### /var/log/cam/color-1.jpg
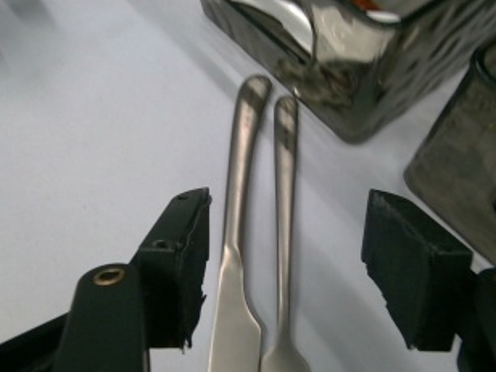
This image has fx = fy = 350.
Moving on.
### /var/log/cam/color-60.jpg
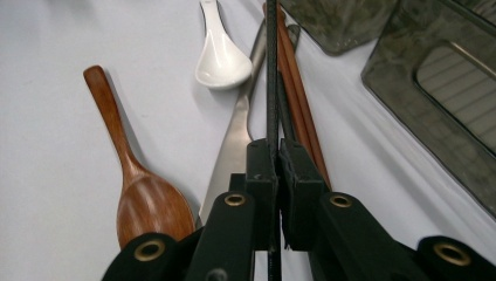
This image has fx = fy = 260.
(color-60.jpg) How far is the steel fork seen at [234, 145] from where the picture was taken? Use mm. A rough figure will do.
169
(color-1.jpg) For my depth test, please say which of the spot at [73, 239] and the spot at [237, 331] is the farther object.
spot at [73, 239]
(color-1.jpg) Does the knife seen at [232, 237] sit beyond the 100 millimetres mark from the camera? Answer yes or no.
yes
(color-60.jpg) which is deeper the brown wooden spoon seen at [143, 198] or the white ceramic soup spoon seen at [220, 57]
white ceramic soup spoon
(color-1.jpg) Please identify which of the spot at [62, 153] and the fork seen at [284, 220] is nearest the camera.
fork seen at [284, 220]
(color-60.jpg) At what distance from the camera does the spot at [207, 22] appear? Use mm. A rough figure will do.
218
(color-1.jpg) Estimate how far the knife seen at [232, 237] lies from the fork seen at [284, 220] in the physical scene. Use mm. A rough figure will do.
26
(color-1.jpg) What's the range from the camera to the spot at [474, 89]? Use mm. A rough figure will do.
107
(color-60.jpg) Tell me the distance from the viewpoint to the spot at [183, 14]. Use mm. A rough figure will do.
247
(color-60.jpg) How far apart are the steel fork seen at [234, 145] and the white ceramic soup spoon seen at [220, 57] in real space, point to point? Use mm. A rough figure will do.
75
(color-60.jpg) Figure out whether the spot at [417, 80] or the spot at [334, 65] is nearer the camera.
spot at [417, 80]
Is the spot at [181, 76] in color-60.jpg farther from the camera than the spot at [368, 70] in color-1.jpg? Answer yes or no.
yes
